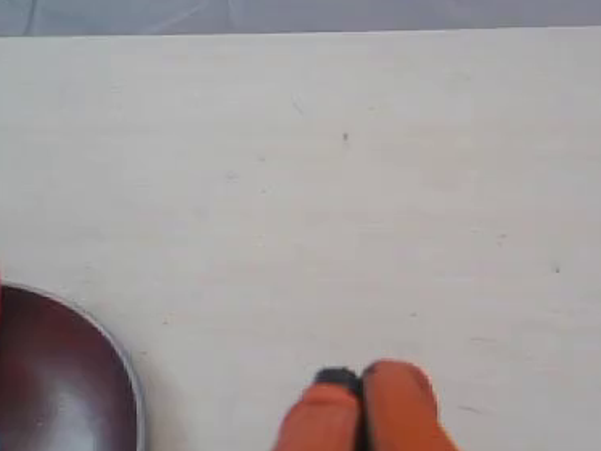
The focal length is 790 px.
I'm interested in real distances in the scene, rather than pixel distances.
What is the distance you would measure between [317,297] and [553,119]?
226mm

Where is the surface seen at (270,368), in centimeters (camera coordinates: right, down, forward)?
(-1.3, 6.6, 36.8)

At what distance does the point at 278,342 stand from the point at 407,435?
29.1cm

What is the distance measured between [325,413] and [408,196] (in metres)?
0.375

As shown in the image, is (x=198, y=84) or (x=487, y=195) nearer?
(x=487, y=195)

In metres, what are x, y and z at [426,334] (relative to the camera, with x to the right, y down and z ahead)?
(0.060, 0.052, 0.374)

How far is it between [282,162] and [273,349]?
0.166m

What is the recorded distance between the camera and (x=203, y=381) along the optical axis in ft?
1.204

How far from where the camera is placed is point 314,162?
1.665 feet

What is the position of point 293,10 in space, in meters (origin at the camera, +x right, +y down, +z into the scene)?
(-0.007, -0.218, 0.804)

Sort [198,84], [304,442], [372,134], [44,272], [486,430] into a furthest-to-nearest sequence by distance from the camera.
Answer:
1. [198,84]
2. [372,134]
3. [44,272]
4. [486,430]
5. [304,442]

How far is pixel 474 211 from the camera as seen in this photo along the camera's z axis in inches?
17.64

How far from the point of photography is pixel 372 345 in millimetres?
372

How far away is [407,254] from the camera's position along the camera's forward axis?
16.67 inches

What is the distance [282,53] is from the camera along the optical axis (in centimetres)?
64.8

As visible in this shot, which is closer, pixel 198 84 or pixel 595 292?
pixel 595 292

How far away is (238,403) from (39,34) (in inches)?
25.73

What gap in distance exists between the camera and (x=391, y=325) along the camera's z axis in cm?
38.2

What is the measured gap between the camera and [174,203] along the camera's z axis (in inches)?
19.22

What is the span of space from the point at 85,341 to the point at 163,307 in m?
0.045

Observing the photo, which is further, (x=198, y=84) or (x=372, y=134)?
(x=198, y=84)

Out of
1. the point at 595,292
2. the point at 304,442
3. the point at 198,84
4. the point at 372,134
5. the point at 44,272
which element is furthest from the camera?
the point at 198,84

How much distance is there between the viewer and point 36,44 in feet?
2.349
